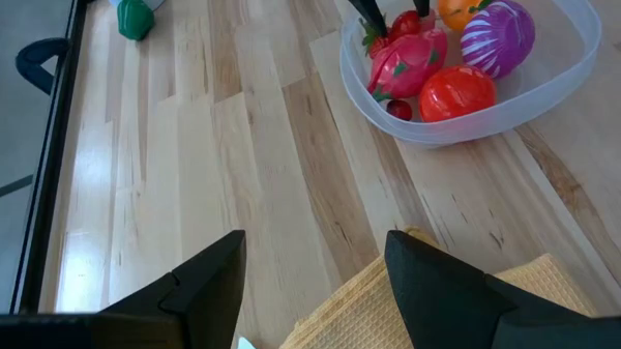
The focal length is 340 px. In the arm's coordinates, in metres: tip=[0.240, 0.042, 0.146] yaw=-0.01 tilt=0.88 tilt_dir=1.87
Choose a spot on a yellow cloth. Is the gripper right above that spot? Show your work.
Yellow cloth: at (350, 338)
Where the gripper would land: (377, 302)
Offset right in the picture: about -0.021 m
Offset up in the picture: about -0.019 m
Picture right, in the arm's axes = (cos(yaw), sin(yaw)) = (cos(-0.01), sin(-0.01)) = (1.000, -0.010)
Picture up, in the arm's axes = (-sin(yaw), cos(yaw)) = (0.010, 1.000)
Move = offset right * picture right + offset up * picture up = -0.021 * (1.000, -0.010) + (-0.019) * (0.010, 1.000) = (-0.021, -0.019) m
New position = tip + move = (0.240, 0.042) + (-0.021, -0.019) = (0.219, 0.023) m
Distance to move = sqrt((-0.021)^2 + (-0.019)^2) = 0.028 m
Lined up (within 0.02 m)? 0.028 >= 0.02, so no
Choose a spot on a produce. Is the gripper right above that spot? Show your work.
Produce: at (408, 61)
Where the gripper would land: (377, 302)
Offset right in the picture: about 0.048 m
Offset up in the picture: about 0.187 m
Picture right, in the arm's axes = (cos(yaw), sin(yaw)) = (cos(-0.01), sin(-0.01)) = (1.000, -0.010)
Picture up, in the arm's axes = (-sin(yaw), cos(yaw)) = (0.010, 1.000)
Move = offset right * picture right + offset up * picture up = 0.048 * (1.000, -0.010) + 0.187 * (0.010, 1.000) = (0.050, 0.187) m
New position = tip + move = (0.240, 0.042) + (0.050, 0.187) = (0.290, 0.229) m
Distance to move = sqrt(0.050^2 + 0.187^2) = 0.194 m
Lined up (within 0.02 m)? 0.194 >= 0.02, so no
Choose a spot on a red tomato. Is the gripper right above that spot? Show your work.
Red tomato: at (459, 92)
Where the gripper would land: (377, 302)
Offset right in the picture: about 0.079 m
Offset up in the picture: about 0.148 m
Picture right, in the arm's axes = (cos(yaw), sin(yaw)) = (cos(-0.01), sin(-0.01)) = (1.000, -0.010)
Picture up, in the arm's axes = (-sin(yaw), cos(yaw)) = (0.010, 1.000)
Move = offset right * picture right + offset up * picture up = 0.079 * (1.000, -0.010) + 0.148 * (0.010, 1.000) = (0.080, 0.147) m
New position = tip + move = (0.240, 0.042) + (0.080, 0.147) = (0.320, 0.189) m
Distance to move = sqrt(0.080^2 + 0.147^2) = 0.167 m
Lined up (within 0.02 m)? 0.167 >= 0.02, so no
